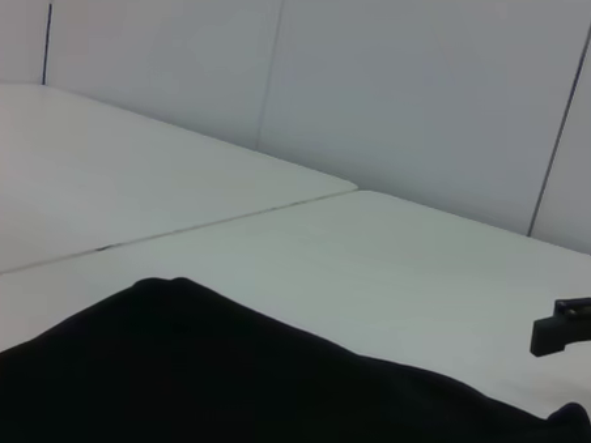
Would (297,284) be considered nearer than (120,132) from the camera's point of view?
Yes

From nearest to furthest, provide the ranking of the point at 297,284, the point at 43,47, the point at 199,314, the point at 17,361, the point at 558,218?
the point at 17,361 < the point at 199,314 < the point at 297,284 < the point at 558,218 < the point at 43,47

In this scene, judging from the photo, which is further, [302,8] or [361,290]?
[302,8]

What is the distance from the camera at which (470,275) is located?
2.261 feet

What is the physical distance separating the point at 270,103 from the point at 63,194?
14.34 inches

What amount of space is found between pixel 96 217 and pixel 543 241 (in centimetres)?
47.3

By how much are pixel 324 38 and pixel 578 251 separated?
36.6 cm

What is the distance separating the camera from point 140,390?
0.389 metres

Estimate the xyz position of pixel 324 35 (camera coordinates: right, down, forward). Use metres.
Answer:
(0.034, -0.216, 0.936)

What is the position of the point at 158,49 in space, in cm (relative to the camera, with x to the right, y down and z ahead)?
(-18.1, -22.9, 105.4)

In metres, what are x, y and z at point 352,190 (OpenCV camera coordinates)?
(0.064, -0.036, 0.909)

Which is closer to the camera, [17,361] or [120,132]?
[17,361]

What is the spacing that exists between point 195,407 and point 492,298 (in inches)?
12.84

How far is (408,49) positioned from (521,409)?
0.542 meters

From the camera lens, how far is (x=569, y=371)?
0.528m

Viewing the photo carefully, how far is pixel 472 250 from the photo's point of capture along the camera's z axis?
2.505 feet

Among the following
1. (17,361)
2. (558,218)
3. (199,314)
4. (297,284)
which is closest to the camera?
(17,361)

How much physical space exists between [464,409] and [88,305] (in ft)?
0.749

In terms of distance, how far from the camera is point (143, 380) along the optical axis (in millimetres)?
398

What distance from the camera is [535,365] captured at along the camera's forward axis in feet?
1.734

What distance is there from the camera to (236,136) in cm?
101.9

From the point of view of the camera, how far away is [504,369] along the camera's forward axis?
512 millimetres

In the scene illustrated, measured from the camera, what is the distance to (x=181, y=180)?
2.655 ft
